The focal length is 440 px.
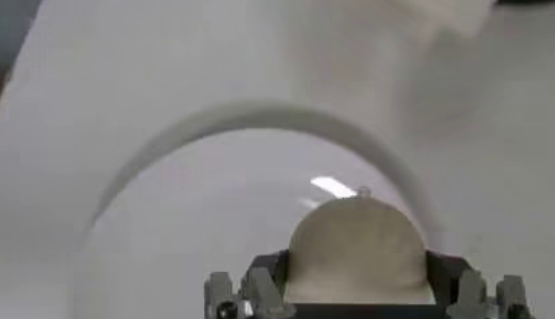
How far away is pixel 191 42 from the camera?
39.7 cm

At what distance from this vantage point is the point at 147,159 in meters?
0.399

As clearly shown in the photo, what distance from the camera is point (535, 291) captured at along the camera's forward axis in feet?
1.435

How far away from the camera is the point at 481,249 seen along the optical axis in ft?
1.409

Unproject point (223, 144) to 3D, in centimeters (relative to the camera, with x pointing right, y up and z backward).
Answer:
(-4.4, 1.2, -38.3)

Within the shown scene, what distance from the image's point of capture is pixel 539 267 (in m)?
0.436

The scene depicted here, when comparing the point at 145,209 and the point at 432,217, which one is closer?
the point at 145,209

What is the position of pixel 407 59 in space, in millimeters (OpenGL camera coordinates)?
(126, 96, -412)

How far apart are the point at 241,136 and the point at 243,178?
0.125 feet

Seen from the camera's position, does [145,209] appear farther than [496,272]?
No

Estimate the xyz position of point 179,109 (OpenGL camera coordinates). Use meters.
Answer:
(-0.084, 0.043, -0.399)

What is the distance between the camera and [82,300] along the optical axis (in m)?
0.377

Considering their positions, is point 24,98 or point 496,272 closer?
point 24,98

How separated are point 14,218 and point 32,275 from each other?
4.9 centimetres

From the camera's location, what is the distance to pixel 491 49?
16.47 inches

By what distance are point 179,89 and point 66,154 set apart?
10.7 cm

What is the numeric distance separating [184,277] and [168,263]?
19 millimetres

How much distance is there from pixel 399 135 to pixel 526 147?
14.0 centimetres

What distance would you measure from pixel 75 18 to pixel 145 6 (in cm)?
5.6

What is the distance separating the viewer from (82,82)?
391 mm

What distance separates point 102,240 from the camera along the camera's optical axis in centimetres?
37.8
